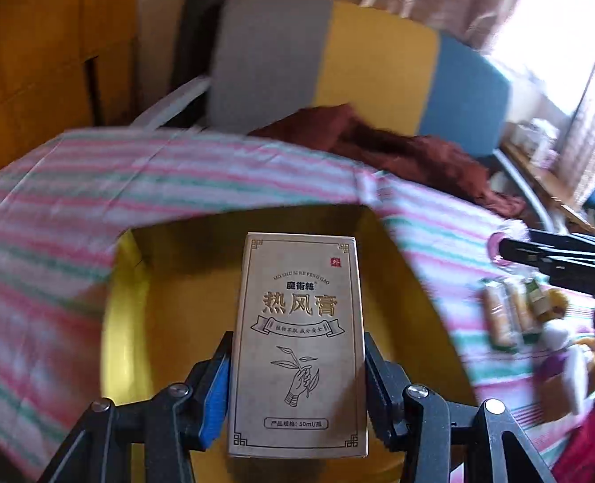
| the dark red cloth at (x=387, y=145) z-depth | 57.1 centimetres |
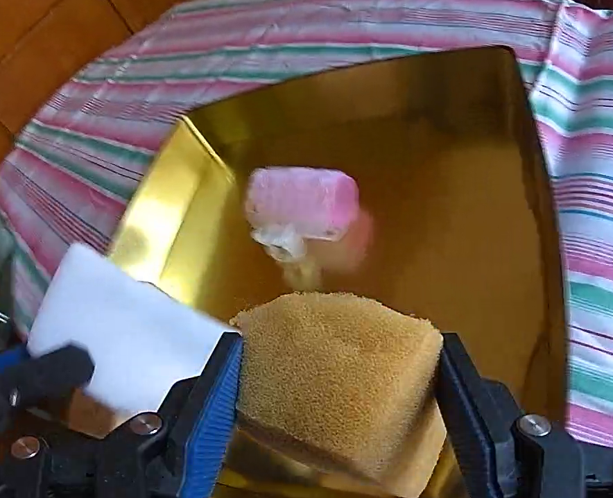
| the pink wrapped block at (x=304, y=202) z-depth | 26.5 centimetres |
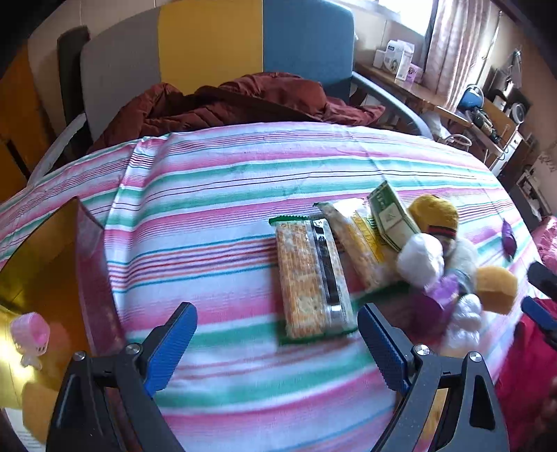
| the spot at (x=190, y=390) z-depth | 11.9 centimetres |
